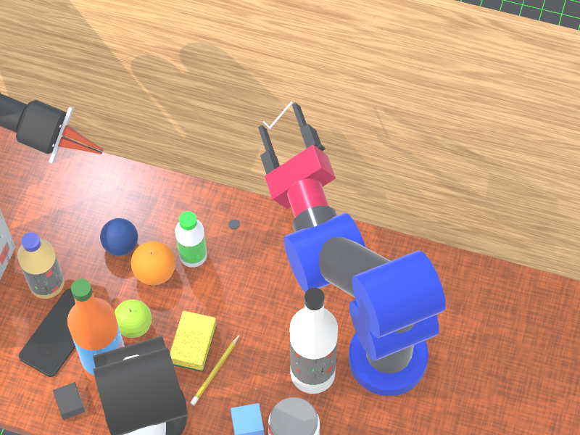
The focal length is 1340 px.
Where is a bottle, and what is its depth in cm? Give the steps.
Position in the image: (313, 344)
Edges: (290, 340), (336, 340)
Size in the image = 336 - 290 = 46 px
Real size: about 7.3 cm
Distance = focal length * real size / size in the image = 1340 * 7.3 / 46 = 212.7 cm
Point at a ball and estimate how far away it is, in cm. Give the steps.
Position in the image: (119, 236)
Edges: (100, 237), (137, 237)
Size in the image = 137 - 100 = 37 px
Real size: about 6.4 cm
Distance = focal length * real size / size in the image = 1340 * 6.4 / 37 = 231.8 cm
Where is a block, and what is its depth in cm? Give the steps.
Position in the image: (69, 401)
Edges: (63, 385), (74, 416)
Size in the image = sqrt((74 - 63)^2 + (416 - 385)^2) = 33 px
Real size: about 5.3 cm
Distance = focal length * real size / size in the image = 1340 * 5.3 / 33 = 215.2 cm
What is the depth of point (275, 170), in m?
2.324
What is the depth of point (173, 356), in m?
2.252
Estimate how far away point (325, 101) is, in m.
2.564
